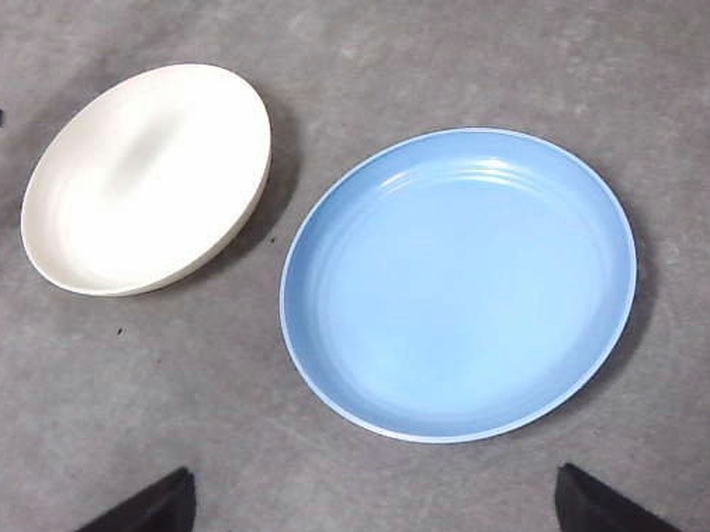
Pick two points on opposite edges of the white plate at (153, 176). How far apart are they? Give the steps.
Actual span ≈ 19.6 cm
Opposite edges: (50, 280), (248, 82)
Span in the image = sqrt((248 - 50)^2 + (280 - 82)^2) = 280 px
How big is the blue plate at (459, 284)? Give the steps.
Actual span ≈ 19.7 cm
Opposite edges: (281, 285), (634, 285)
Span in the image = 634 - 281 = 353 px
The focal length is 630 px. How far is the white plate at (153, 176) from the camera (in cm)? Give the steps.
Distance from the camera = focal length * actual span / span in the image = 630 * 19.6 / 280 = 44.1 cm
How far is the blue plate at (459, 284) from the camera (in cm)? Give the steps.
Distance from the camera = focal length * actual span / span in the image = 630 * 19.7 / 353 = 35.2 cm
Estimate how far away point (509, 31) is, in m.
0.453
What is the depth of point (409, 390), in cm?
35.4
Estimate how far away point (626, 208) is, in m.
0.372
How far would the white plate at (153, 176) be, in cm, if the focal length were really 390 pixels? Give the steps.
Distance from the camera = focal length * actual span / span in the image = 390 * 19.6 / 280 = 27.3 cm
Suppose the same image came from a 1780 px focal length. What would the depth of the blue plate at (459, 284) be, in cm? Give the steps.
Distance from the camera = focal length * actual span / span in the image = 1780 * 19.7 / 353 = 99.3 cm
